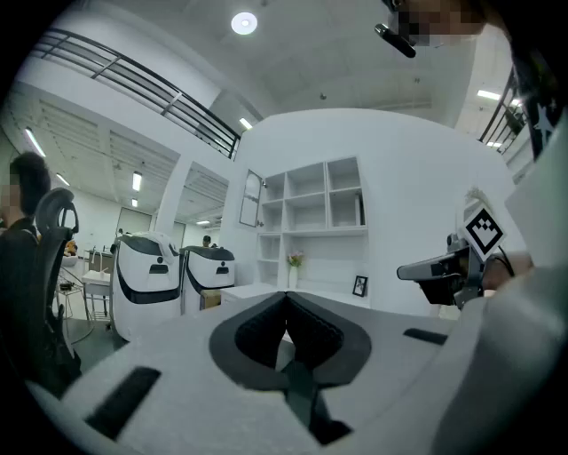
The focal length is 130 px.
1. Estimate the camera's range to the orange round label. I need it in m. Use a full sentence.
I don't see any orange round label in this image.
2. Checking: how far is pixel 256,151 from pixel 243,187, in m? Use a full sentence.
Measured point to point, pixel 256,151 and pixel 243,187 are 1.34 meters apart.
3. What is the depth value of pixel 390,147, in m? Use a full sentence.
The range from the camera to pixel 390,147 is 1.04 meters.
